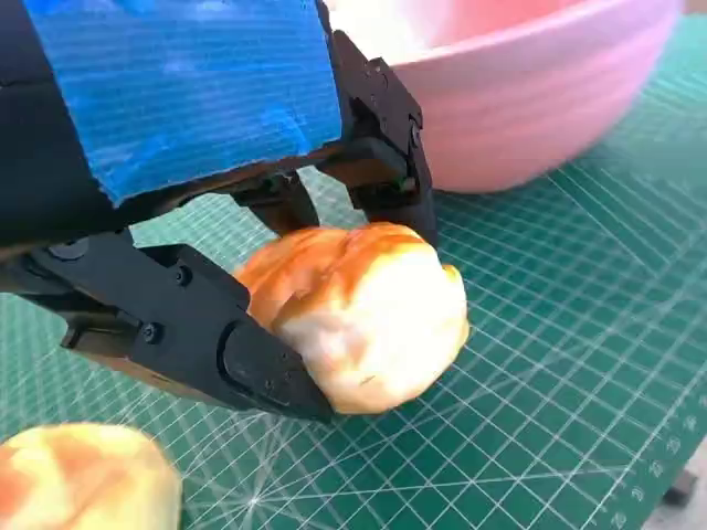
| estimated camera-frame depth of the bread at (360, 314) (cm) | 10.9 |
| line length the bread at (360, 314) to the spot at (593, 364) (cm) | 10.1 |
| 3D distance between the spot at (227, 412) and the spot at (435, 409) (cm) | 9.2 |
